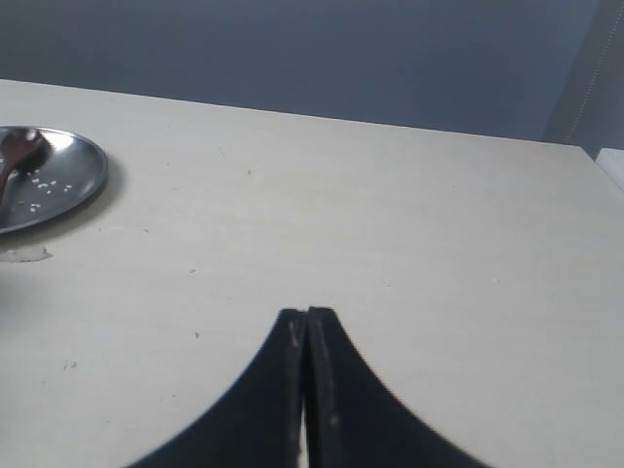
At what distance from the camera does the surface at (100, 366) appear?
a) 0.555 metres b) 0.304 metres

b

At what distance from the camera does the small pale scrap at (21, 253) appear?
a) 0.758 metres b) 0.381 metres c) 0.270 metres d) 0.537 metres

b

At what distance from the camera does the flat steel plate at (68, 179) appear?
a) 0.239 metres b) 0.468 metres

b

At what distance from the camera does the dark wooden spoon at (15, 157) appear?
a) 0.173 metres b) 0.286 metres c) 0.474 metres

c

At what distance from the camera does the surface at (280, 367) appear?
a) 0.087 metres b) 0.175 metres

a

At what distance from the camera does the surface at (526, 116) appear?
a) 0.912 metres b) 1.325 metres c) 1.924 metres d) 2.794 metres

a

